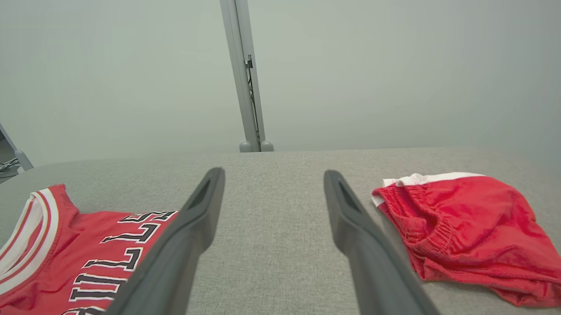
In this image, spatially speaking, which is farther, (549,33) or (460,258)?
(549,33)

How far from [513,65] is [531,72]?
0.162 ft

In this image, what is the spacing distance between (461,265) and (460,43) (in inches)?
22.60

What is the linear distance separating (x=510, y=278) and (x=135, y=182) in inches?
20.13

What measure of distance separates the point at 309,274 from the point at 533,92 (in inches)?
29.58

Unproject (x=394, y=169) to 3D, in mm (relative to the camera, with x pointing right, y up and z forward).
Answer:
(179, -19, 398)

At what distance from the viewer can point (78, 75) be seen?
785mm

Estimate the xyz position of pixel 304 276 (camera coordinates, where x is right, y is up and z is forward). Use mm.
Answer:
(23, -117, 247)

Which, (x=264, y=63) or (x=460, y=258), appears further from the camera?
(x=264, y=63)

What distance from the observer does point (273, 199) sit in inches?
13.86

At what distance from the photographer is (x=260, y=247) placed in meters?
0.281

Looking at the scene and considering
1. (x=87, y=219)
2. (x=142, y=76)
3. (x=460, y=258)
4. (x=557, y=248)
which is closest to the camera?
(x=460, y=258)

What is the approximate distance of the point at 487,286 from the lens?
8.38 inches

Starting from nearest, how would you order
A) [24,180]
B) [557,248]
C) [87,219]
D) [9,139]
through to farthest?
[557,248] < [87,219] < [24,180] < [9,139]

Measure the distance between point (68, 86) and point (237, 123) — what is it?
1.901 feet

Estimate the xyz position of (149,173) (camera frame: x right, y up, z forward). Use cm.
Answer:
(-24.3, -2.9, 46.5)

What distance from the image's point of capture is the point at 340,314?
0.216 m

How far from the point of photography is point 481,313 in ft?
0.676

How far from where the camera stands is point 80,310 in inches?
8.40

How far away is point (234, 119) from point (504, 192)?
65.9 centimetres

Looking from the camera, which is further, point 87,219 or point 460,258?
point 87,219

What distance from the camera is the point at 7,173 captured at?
1337mm

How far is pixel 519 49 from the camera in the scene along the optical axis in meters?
0.570
